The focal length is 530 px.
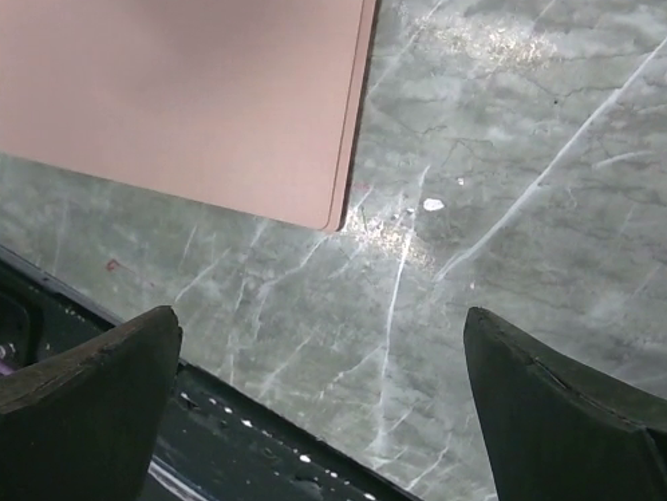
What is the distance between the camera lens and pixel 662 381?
194 mm

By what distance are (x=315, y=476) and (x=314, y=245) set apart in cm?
12.2

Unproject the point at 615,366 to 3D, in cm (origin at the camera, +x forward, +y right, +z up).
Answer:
(20.1, 10.9, -4.5)

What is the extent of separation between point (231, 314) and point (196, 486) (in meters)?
0.115

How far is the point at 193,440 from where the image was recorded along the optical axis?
0.310m

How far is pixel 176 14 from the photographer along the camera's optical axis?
0.894 ft

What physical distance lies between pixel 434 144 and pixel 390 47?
4.5 centimetres

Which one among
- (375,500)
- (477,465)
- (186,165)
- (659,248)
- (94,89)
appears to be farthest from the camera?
(94,89)

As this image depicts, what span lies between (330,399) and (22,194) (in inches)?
9.96

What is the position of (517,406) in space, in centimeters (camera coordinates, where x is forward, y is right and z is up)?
(10.4, 3.7, -3.1)

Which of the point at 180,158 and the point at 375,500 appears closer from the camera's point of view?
the point at 375,500

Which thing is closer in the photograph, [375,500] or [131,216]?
[375,500]

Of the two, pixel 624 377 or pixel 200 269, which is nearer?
pixel 624 377

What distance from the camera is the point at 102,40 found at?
11.78 inches

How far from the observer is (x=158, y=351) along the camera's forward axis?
0.134 metres

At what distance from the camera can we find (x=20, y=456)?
3.04 inches

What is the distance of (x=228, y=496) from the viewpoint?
304 millimetres

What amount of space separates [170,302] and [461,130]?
18.8cm

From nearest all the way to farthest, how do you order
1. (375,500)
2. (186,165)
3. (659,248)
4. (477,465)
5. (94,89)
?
(659,248) < (477,465) < (375,500) < (186,165) < (94,89)

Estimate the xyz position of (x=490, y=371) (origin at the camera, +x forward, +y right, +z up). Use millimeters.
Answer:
(124, 37, -29)

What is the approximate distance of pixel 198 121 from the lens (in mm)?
276

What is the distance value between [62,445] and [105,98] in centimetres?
26.2

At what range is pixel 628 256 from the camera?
7.61 inches
